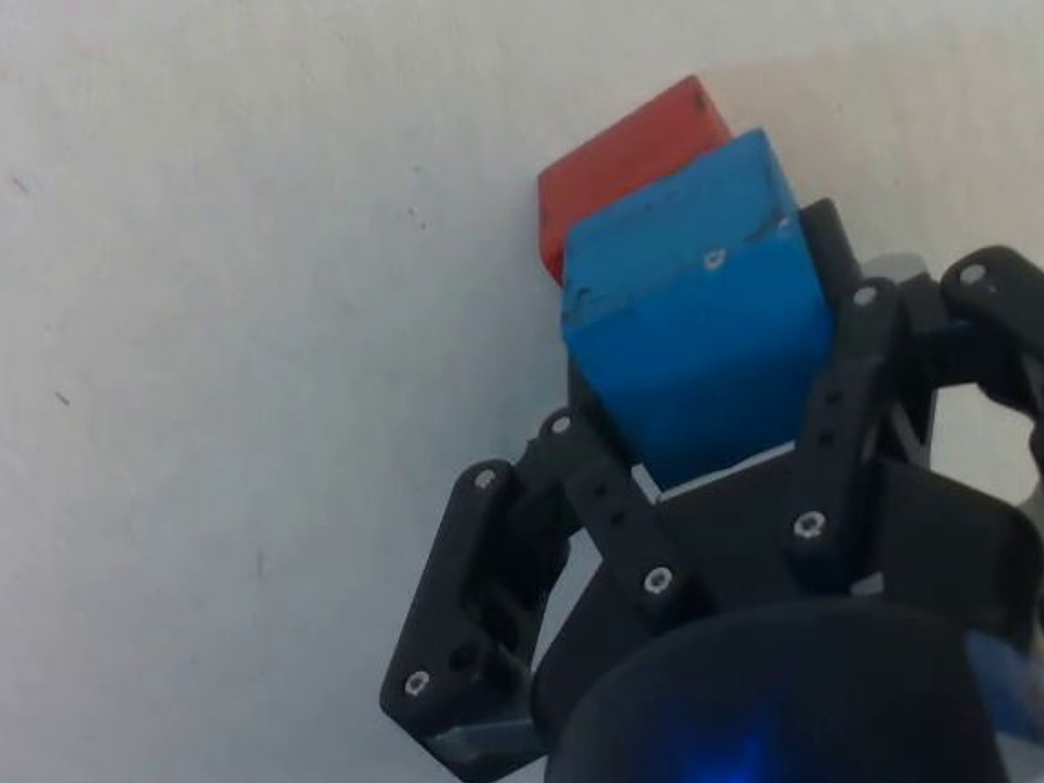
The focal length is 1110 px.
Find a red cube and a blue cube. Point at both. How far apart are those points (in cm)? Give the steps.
Red cube: pixel (626, 163), depth: about 27.1 cm
Blue cube: pixel (699, 311), depth: about 19.9 cm
Offset in the image plane: about 4.7 cm
Depth offset = 27.1 - 19.9 = 7.2 cm
Straight-line distance = sqrt(offset in the image plane^2 + depth offset^2) = sqrt(4.7^2 + 7.2^2) = 8.6 cm
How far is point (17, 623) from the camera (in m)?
0.400
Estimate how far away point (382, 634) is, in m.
0.409
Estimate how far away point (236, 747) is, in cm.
44.5
